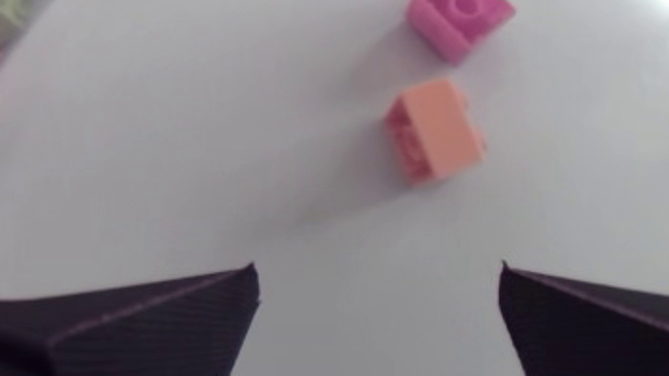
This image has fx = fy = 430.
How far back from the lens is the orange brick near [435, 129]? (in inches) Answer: The camera is 5.3 in from the orange brick near [435, 129].
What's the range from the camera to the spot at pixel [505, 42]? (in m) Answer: I'd estimate 0.173 m.
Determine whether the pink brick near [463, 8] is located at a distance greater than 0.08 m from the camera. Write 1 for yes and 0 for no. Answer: 1
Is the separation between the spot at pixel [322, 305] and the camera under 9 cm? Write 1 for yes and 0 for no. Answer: 0
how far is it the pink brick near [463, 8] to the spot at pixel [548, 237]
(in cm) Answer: 10.2 cm or so.
